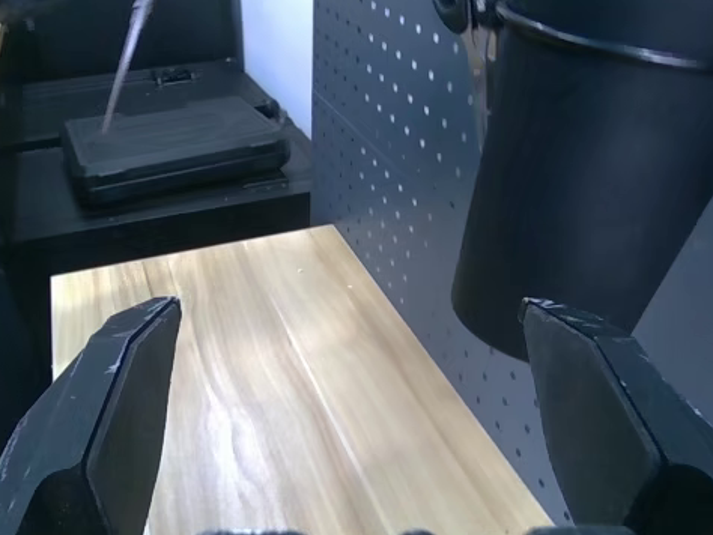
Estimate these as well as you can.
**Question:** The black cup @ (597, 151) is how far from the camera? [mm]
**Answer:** 157 millimeters

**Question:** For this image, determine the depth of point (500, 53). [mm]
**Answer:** 176 millimeters

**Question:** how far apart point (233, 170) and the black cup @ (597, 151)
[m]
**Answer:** 0.797 meters

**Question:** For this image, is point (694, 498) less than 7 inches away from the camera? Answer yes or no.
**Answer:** yes

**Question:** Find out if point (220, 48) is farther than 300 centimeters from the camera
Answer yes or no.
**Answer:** no

